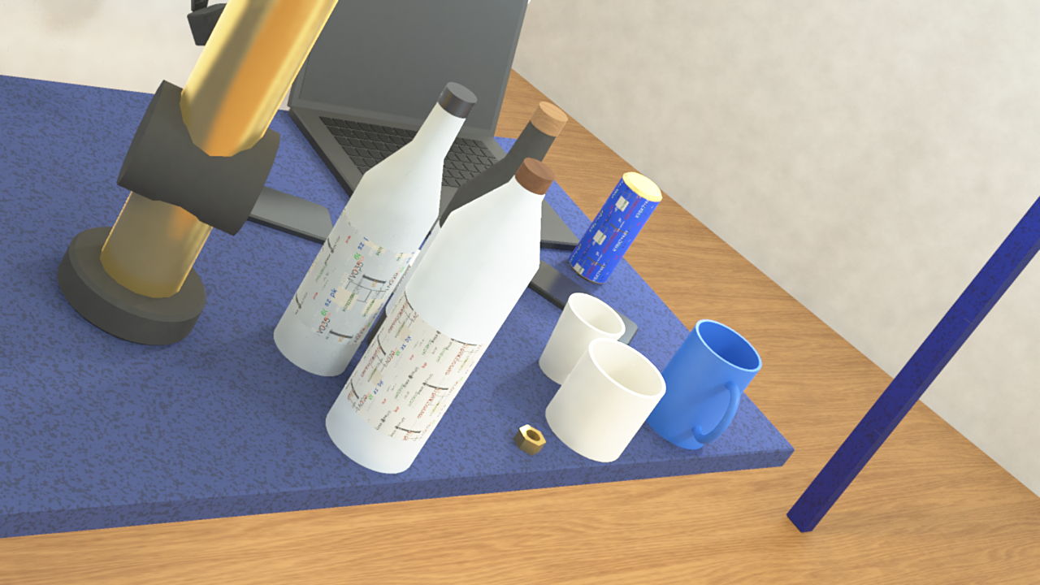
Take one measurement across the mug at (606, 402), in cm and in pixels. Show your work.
Actual size ≈ 8.7 cm
Opposite edges: (569, 376), (640, 425)
Size in pixels = √((640 − 569)² + (425 − 376)²) = 86 px
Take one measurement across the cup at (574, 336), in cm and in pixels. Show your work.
Actual size ≈ 9.8 cm
Opposite edges: (542, 369), (606, 305)
Size in pixels = √((606 − 542)² + (369 − 305)²) = 91 px
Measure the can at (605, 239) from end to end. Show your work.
Actual size ≈ 14.1 cm
Opposite edges: (581, 277), (647, 179)
Size in pixels = √((647 − 581)² + (277 − 179)²) = 118 px
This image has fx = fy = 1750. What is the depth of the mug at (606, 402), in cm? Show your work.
Depth = focal length × actual size / size in pixels = 1750 × 8.7 / 86 = 177.0 cm
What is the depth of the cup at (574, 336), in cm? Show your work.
Depth = focal length × actual size / size in pixels = 1750 × 9.8 / 91 = 188.5 cm
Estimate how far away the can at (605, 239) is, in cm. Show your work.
Depth = focal length × actual size / size in pixels = 1750 × 14.1 / 118 = 209.1 cm
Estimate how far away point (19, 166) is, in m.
1.642
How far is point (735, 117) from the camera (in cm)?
460.3
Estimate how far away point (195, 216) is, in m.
1.478
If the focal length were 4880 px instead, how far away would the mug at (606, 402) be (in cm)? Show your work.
Depth = focal length × actual size / size in pixels = 4880 × 8.7 / 86 = 493.7 cm
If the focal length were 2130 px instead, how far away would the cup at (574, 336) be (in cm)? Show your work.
Depth = focal length × actual size / size in pixels = 2130 × 9.8 / 91 = 229.4 cm
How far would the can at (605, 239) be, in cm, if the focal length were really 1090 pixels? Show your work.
Depth = focal length × actual size / size in pixels = 1090 × 14.1 / 118 = 130.2 cm
